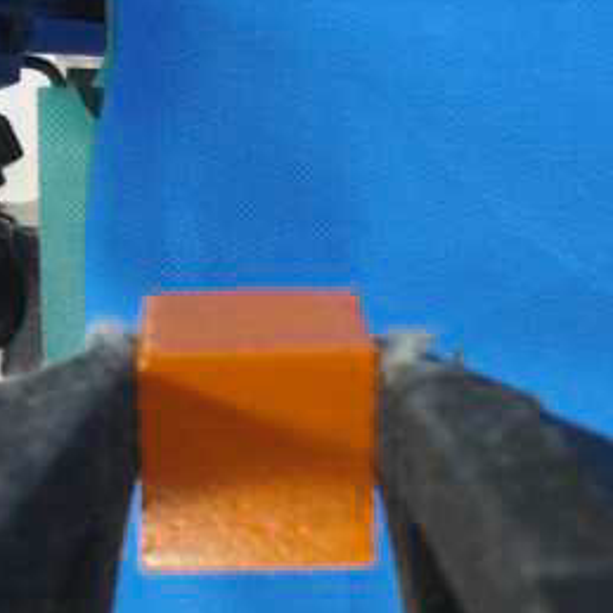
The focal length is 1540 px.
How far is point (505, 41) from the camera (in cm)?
35.1
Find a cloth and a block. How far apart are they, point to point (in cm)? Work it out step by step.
Cloth: pixel (583, 39), depth ≈ 34.8 cm
Block: pixel (254, 424), depth ≈ 15.5 cm
Offset in the image plane ≈ 10.4 cm
Depth offset = 34.8 - 15.5 = 19.3 cm
Total distance = √(offset in the image plane² + depth offset²) = √(10.4² + 19.3²) = 21.9 cm
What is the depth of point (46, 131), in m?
0.339
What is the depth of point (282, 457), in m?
0.156
